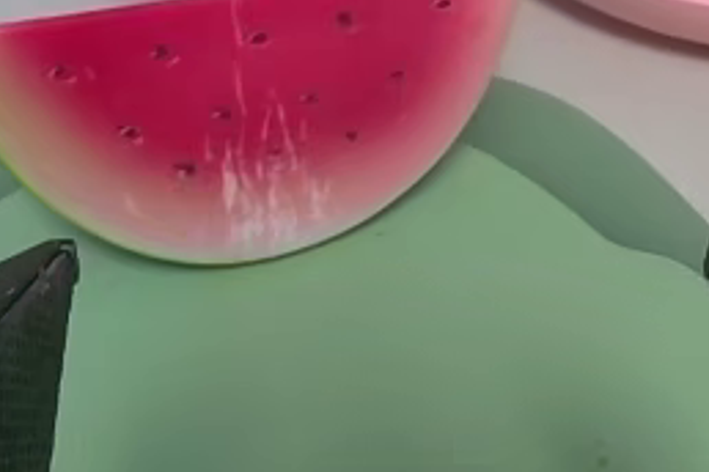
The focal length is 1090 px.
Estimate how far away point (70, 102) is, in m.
0.247
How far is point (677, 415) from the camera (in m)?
0.227
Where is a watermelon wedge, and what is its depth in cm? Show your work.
Pixel: (229, 124)
Opposite edges: (4, 162), (487, 84)
Apparent span = sqrt((487 - 4)^2 + (162 - 84)^2) = 489 px
Physical span ≈ 11.9 cm
Depth = focal length * physical span / apparent span = 1090 * 11.9 / 489 = 26.5 cm
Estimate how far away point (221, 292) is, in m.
0.257
